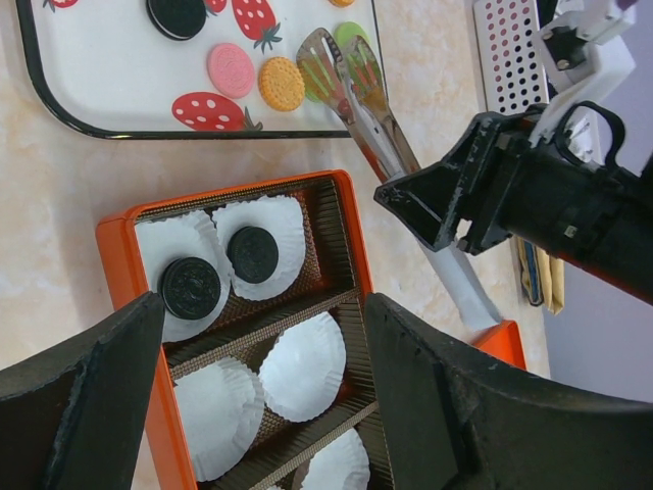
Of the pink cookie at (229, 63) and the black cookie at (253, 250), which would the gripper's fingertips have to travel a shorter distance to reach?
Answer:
the black cookie
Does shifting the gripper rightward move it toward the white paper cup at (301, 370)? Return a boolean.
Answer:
true
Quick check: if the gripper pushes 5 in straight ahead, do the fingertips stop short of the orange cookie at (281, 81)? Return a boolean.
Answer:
true
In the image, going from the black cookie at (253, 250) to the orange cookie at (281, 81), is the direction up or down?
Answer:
up
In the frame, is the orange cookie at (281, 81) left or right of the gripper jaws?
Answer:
right
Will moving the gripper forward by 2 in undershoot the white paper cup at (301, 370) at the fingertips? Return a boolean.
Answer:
true
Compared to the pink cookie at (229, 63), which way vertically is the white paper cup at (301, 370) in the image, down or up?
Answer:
down
